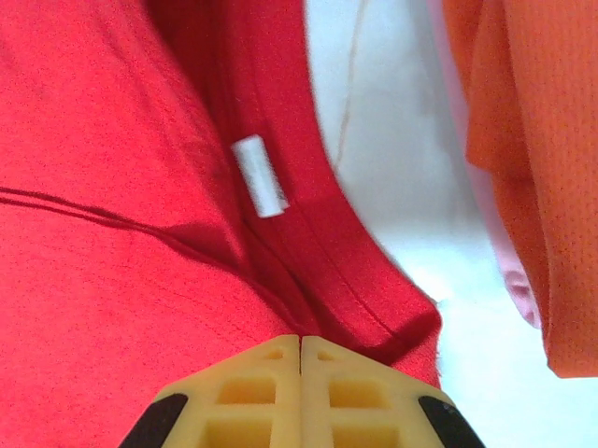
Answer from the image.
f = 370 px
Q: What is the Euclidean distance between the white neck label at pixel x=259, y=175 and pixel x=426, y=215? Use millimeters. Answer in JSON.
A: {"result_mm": 56}
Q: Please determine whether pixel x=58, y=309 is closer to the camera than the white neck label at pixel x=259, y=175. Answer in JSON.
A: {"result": false}
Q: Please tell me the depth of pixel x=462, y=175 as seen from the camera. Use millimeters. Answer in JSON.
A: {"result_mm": 113}
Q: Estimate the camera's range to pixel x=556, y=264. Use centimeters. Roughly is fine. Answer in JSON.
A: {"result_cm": 7}
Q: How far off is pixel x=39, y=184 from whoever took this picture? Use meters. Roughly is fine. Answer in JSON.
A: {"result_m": 0.13}
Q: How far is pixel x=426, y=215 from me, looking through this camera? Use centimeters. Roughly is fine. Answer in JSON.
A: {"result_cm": 12}
